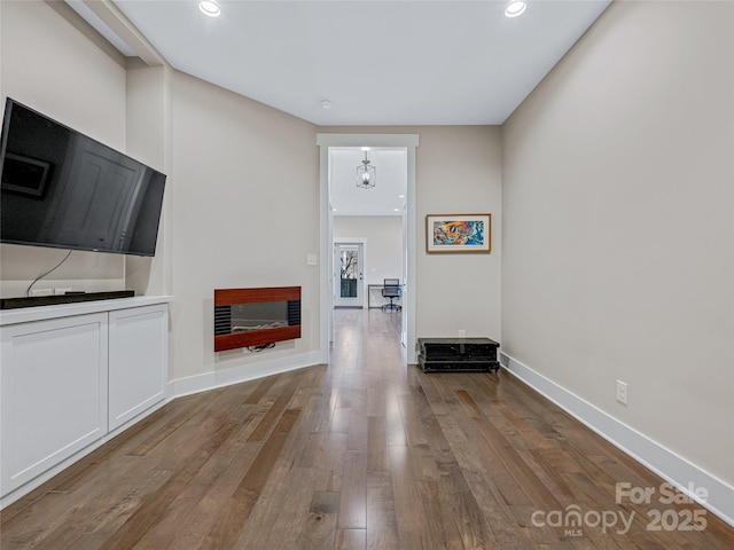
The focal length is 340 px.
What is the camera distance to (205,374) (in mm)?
3086

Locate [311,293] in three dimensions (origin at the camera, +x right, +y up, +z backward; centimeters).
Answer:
(-63, -22, -385)

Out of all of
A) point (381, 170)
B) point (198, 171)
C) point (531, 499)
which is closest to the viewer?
point (531, 499)

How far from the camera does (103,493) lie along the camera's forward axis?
1.62m

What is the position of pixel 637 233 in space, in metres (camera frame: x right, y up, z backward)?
(1.55, 0.24, -1.94)

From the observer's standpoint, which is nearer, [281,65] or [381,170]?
[281,65]

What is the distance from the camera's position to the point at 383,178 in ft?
21.0

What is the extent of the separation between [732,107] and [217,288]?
3.53 m

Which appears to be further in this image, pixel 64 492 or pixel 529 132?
pixel 529 132

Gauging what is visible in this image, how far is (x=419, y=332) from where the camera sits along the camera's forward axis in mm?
3971

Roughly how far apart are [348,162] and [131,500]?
16.6ft

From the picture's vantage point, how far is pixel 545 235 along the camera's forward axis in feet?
9.71

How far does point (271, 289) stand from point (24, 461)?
211cm

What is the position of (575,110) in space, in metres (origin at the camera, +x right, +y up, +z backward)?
(1.55, 1.23, -2.52)

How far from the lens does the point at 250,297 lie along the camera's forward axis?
3.32 m

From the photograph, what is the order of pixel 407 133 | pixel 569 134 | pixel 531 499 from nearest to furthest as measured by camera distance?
pixel 531 499 → pixel 569 134 → pixel 407 133

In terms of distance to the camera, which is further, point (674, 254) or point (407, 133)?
point (407, 133)

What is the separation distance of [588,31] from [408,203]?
2113 mm

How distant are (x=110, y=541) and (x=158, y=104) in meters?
2.92

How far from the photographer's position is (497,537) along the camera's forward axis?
1.34 m

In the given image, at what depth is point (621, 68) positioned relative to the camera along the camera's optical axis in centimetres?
206

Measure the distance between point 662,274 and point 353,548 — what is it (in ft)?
6.48

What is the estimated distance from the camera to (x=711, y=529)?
139 cm
